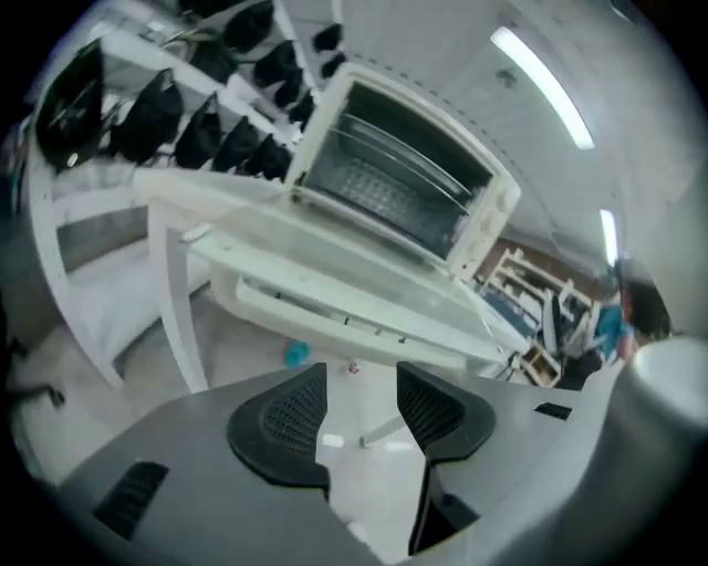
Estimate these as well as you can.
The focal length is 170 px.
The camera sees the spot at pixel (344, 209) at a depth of 27 cm.
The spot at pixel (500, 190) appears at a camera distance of 26 cm.
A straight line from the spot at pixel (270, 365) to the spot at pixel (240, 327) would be 26 cm long.
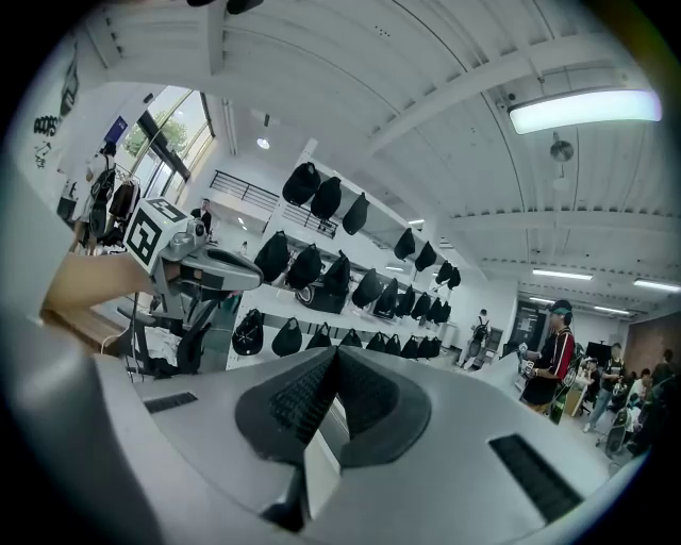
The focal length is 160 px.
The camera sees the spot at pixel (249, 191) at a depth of 573 cm.
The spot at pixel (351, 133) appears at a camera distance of 154 cm.
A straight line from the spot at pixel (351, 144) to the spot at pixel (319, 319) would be 187 cm long.
